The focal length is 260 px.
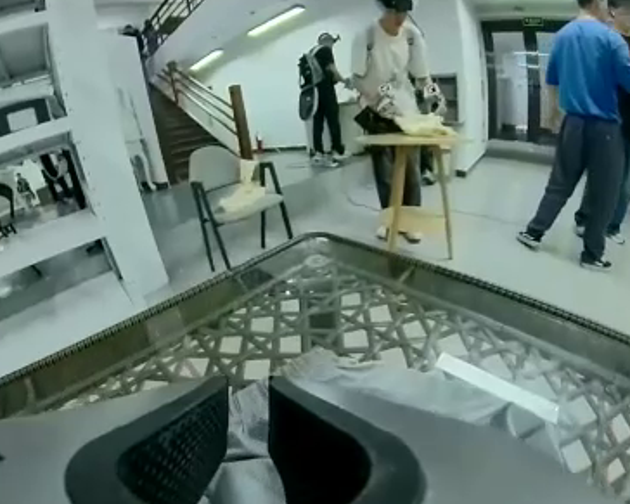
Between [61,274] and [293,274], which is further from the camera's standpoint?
[61,274]

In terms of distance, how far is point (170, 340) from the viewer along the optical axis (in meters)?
0.24

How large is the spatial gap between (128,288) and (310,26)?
462.2 centimetres

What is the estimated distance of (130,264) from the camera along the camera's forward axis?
1281 millimetres

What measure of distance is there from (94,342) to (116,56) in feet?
12.52

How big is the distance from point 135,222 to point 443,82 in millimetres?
3686

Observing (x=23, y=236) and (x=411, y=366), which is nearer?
(x=411, y=366)

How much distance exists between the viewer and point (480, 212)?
7.442 feet

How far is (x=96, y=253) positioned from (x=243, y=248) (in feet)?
3.37

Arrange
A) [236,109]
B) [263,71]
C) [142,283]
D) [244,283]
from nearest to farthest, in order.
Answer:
[244,283], [142,283], [236,109], [263,71]

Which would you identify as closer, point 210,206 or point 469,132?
point 210,206

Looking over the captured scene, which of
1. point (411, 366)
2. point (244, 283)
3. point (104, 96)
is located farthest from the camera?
point (104, 96)

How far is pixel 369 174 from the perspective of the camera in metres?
3.32

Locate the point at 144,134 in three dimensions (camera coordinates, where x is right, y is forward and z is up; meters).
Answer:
(-2.156, 2.766, 1.592)

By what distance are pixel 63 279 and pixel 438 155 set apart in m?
2.23

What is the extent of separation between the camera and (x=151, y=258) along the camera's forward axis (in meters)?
1.38

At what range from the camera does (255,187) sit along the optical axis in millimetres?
1557

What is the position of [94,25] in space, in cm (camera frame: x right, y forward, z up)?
(-103.1, 76.2, 120.0)

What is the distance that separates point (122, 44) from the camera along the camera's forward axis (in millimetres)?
2113

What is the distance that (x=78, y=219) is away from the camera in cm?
90.5

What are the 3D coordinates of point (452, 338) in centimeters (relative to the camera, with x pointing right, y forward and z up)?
(12.8, 23.3, -7.7)

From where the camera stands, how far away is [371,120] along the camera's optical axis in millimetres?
1499

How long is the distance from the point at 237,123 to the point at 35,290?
11.784ft
